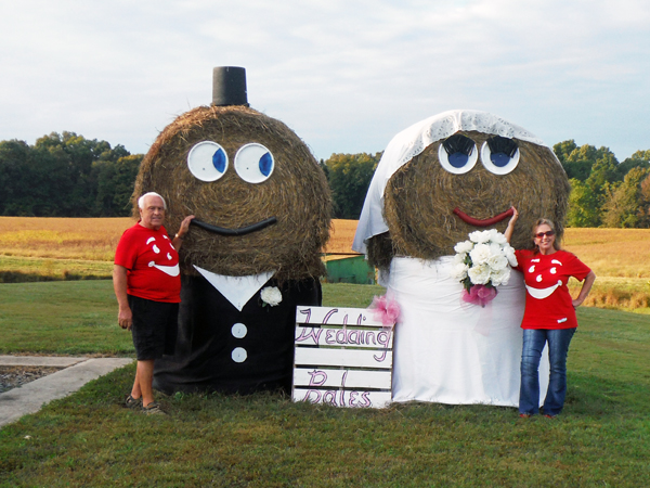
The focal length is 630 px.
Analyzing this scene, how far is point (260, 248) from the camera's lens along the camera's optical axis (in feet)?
17.5

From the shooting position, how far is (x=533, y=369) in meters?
5.09

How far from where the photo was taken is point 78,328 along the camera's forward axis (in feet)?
31.7

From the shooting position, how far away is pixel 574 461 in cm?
411

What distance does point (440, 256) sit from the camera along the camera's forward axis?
5.34 m

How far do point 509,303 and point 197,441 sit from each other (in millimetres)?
2781

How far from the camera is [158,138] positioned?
5391 mm

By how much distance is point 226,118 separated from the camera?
5.39 metres

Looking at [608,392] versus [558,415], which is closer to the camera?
[558,415]

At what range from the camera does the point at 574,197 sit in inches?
1692

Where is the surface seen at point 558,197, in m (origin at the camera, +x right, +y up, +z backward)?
(2.00, 0.39, -5.43)

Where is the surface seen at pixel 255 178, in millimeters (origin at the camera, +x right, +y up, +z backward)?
(-589, 553, -5348)

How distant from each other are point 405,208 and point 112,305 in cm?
915

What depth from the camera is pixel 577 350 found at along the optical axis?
945 cm

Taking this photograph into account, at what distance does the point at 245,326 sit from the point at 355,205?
54.7 ft

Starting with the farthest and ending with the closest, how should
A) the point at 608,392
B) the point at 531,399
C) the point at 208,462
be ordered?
1. the point at 608,392
2. the point at 531,399
3. the point at 208,462

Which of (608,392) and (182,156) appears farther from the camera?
(608,392)

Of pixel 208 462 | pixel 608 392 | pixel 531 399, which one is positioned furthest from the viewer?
pixel 608 392

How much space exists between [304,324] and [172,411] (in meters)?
1.31

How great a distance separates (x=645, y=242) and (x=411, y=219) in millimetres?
32079

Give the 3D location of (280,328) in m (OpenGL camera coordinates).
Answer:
(-0.39, -0.73, -5.53)

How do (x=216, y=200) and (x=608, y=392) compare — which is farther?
(x=608, y=392)

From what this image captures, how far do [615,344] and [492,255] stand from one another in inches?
266
